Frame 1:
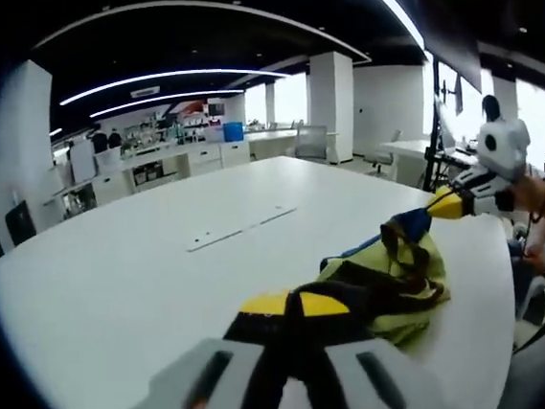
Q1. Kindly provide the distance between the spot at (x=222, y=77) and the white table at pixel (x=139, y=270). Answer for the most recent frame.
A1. Close to 6.86 metres.

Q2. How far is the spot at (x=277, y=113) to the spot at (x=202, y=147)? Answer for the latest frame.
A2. Around 4.75 metres, point to point.

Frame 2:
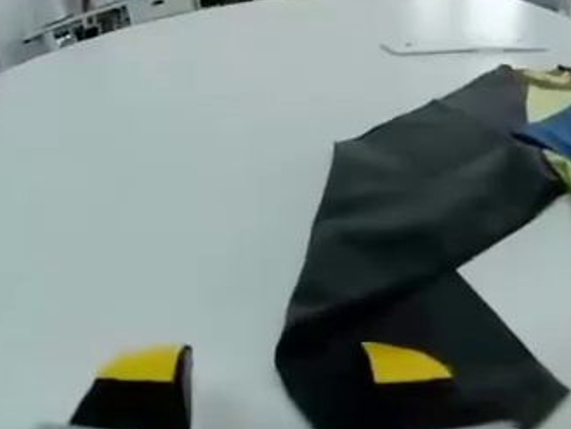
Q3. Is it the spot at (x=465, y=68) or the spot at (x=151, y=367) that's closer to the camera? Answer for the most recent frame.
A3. It looks like the spot at (x=151, y=367) is nearer.

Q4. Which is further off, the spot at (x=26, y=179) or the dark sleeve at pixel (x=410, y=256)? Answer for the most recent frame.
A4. The spot at (x=26, y=179), I'd say.

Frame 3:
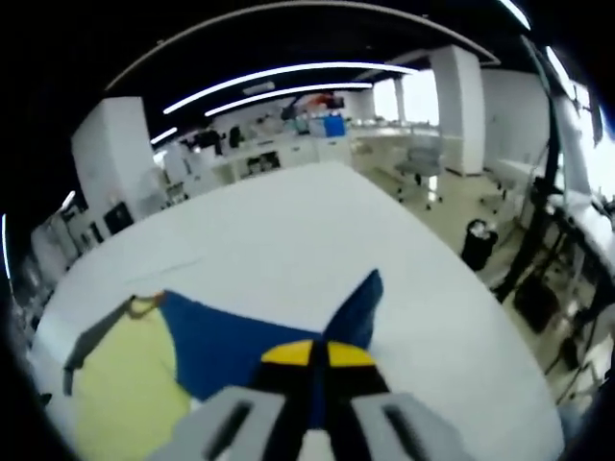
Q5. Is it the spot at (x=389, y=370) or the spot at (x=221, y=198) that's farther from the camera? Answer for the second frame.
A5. I'd go with the spot at (x=221, y=198).

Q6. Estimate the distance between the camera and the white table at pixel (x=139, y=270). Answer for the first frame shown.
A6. It's about 0.32 metres away.

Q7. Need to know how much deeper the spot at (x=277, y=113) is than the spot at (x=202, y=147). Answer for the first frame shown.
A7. My estimate is 4.02 metres.

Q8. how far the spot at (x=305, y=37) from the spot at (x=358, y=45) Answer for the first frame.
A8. Best guess: 1.20 metres.

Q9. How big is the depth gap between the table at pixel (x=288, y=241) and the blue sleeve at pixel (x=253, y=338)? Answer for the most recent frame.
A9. Estimated 0.17 metres.

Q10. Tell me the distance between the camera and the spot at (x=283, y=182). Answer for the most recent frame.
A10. Looks like 0.72 metres.

